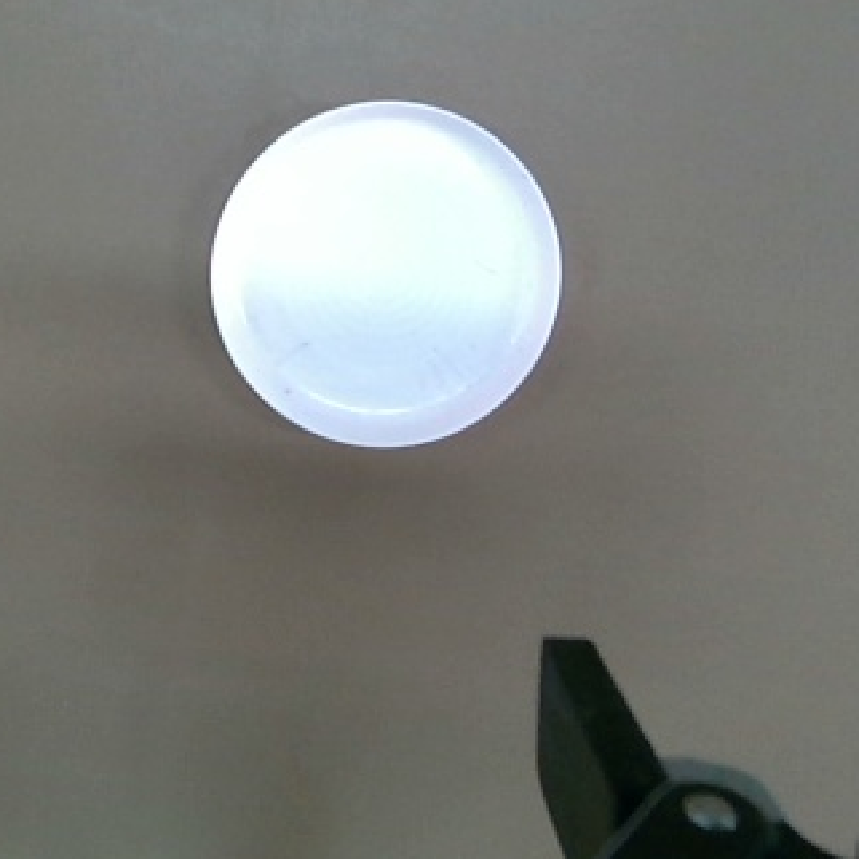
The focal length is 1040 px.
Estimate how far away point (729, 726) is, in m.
0.604
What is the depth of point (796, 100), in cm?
54.5
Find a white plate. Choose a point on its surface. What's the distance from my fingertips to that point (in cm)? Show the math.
Where the fingertips would meet: pixel (246, 662), depth ≈ 16.4 cm
White plate: pixel (389, 266), depth ≈ 55.3 cm
Forward = object depth − fingertip depth = 55.3 − 16.4 = 38.9 cm
Right of the fingertips ≈ 5.1 cm
Down from the fingertips ≈ -7.0 cm
Straight-line distance = √(forward² + right² + down²) = √(38.9² + 5.1² + (-7.0)²) = 39.9 cm
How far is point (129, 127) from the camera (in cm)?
54.7
